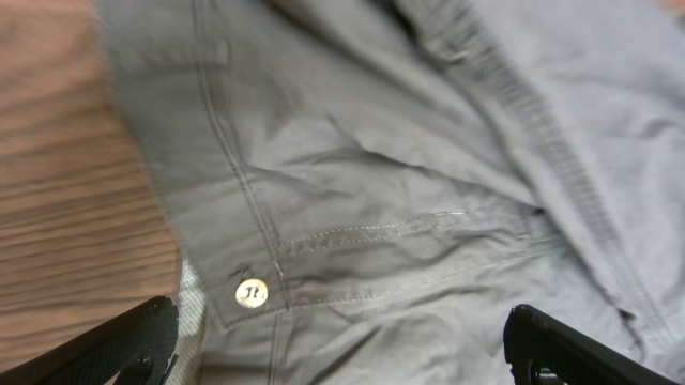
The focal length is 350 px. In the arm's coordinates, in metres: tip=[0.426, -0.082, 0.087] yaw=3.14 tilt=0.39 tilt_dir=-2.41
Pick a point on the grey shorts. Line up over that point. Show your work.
Grey shorts: pixel (422, 119)
Spot straight below the gripper: (291, 224)
Gap right in the image: about 0.057 m
Gap up in the image: about 0.054 m
Image right, in the arm's axes = (cos(yaw), sin(yaw)) = (cos(3.14), sin(3.14)) = (-1.000, 0.002)
Image up, in the arm's axes = (-sin(yaw), cos(yaw)) = (-0.002, -1.000)
Move = gap right * image right + gap up * image up = 0.057 * (-1.000, 0.002) + 0.054 * (-0.002, -1.000) = (-0.057, -0.054) m
Target = tip + move = (0.426, -0.082) + (-0.057, -0.054) = (0.369, -0.136) m
Distance to move = sqrt((-0.057)^2 + (-0.054)^2) = 0.079 m
Lined up before moving (within 0.02 m)? 0.079 >= 0.02, so no
